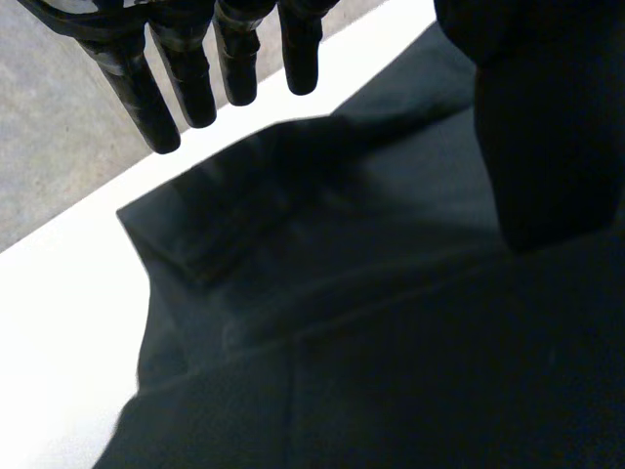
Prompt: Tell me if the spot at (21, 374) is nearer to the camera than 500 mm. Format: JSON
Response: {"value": true}

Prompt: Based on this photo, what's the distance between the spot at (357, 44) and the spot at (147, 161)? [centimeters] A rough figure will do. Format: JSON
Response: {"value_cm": 35}

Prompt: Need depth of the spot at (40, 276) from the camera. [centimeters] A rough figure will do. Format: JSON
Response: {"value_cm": 42}

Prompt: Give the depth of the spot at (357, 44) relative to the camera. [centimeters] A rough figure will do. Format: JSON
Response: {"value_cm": 56}

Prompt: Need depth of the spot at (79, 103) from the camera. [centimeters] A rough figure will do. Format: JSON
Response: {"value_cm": 52}

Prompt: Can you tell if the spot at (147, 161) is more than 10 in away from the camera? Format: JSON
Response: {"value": true}

